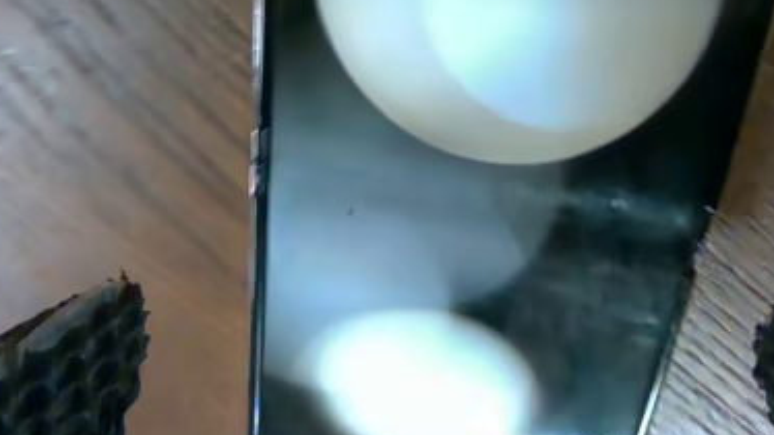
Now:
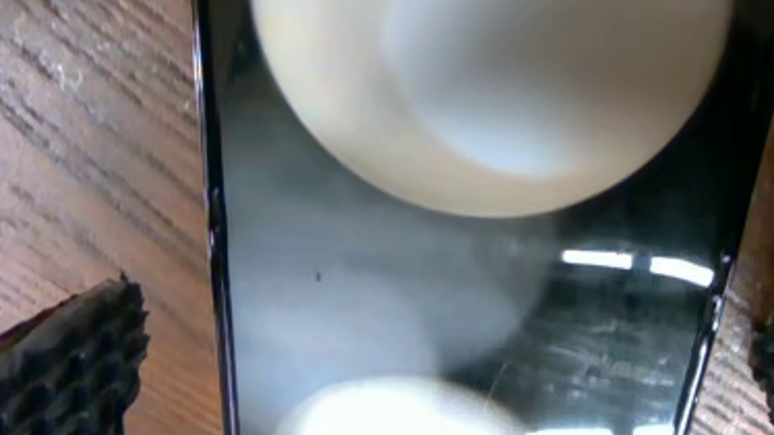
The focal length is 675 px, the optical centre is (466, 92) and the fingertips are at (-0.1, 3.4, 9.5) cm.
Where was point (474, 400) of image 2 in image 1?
[482, 334]
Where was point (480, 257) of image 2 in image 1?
[495, 201]
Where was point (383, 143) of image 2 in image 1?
[419, 94]
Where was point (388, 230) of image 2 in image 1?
[414, 174]
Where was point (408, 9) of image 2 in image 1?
out of view
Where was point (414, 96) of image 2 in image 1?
[449, 54]
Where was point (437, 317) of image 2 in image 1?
[452, 256]
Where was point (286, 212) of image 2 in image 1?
[326, 153]
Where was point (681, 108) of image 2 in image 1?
[677, 72]
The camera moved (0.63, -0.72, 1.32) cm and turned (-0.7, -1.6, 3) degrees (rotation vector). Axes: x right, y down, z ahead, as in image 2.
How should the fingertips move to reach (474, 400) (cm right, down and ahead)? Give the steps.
Same point in image 1: (482, 334)
Lens distortion: small
Without the rotation = (482, 334) rotated by (0.7, 1.6, -3) degrees = (513, 323)
Shift in y = 323 − 400 = -77 px
Pixels from centre = 323 − 92 = 231 px
Depth = (focal length × move down − pixels from centre × move ahead) ÷ shift = (675 × (-0.72) − 231 × 1.32) ÷ (-77) = (-486 − 304.92) ÷ (-77) = -790.92 ÷ (-77) = 10.3 cm
Right of the camera = (x − centre x) × depth ÷ focal length = (474 − 466) × 10.3 ÷ 675 = 0.1 cm
Down from the camera = (y − centre y) × depth ÷ focal length = (400 − 92) × 10.3 ÷ 675 = 4.7 cm
From the fingertips = (right, down, depth) − fingertips = (0.1, 4.7, 10.3) − (-0.1, 3.4, 9.5) = (0.2, 1.3, 0.8) cm
Would closing now pinch that exact spot? maybe
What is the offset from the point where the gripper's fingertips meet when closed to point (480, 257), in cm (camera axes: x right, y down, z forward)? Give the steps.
Same point in image 1: (495, 201)
Lens distortion: small
Without the rotation = (495, 201) rotated by (0.7, 1.6, -3) degrees = (519, 191)
Shift in y = 191 − 257 = -66 px
Pixels from centre = 191 − 92 = 99 px
Depth = (focal length × move down − pixels from centre × move ahead) ÷ shift = (675 × (-0.72) − 99 × 1.32) ÷ (-66) = (-486 − 130.68) ÷ (-66) = -616.68 ÷ (-66) = 9.3 cm
Right of the camera = (x − centre x) × depth ÷ focal length = (480 − 466) × 9.3 ÷ 675 = 0.2 cm
Down from the camera = (y − centre y) × depth ÷ focal length = (257 − 92) × 9.3 ÷ 675 = 2.3 cm
From the fingertips = (right, down, depth) − fingertips = (0.2, 2.3, 9.3) − (-0.1, 3.4, 9.5) = (0.3, -1.1, -0.2) cm
Would closing now pinch that exact spot? maybe
